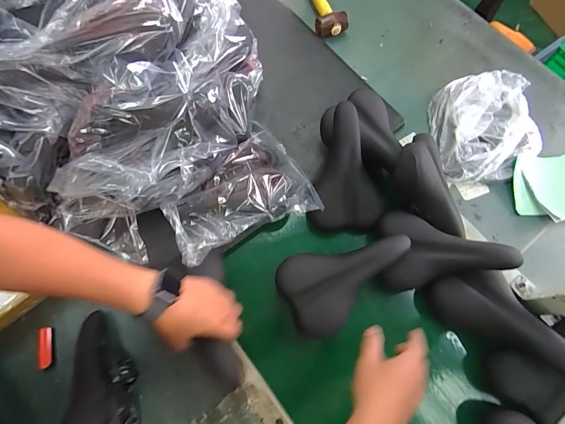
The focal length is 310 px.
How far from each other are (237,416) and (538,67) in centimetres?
106.9

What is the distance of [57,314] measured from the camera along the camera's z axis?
0.62 m

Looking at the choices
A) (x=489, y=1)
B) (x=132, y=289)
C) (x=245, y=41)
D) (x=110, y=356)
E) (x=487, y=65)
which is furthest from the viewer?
(x=489, y=1)

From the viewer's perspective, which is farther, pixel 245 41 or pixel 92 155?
pixel 245 41

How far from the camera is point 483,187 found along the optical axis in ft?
2.38

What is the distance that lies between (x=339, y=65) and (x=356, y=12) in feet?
0.71

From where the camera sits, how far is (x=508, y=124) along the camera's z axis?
730 millimetres

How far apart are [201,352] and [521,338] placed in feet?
1.86

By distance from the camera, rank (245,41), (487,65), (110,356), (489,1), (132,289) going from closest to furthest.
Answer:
(132,289) < (110,356) < (245,41) < (487,65) < (489,1)

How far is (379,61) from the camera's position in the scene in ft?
2.82

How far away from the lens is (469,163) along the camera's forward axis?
0.71 metres

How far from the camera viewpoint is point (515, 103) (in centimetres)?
74.0

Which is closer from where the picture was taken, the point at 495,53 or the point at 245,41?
the point at 245,41

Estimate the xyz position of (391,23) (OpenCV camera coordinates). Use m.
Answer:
(0.309, -0.535, 0.891)

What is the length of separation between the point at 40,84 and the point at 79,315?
1.417ft

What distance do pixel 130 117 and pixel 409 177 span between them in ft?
1.61

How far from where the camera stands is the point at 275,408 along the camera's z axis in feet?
1.90

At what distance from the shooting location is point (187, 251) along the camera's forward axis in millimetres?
538

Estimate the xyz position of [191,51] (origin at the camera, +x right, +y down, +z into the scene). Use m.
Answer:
(-0.181, -0.321, 0.628)

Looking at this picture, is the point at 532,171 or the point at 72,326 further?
the point at 532,171

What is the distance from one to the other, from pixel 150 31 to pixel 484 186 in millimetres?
746

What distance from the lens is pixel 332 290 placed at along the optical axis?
57.3 cm

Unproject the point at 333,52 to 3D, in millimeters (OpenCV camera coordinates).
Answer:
(133, -419, 828)
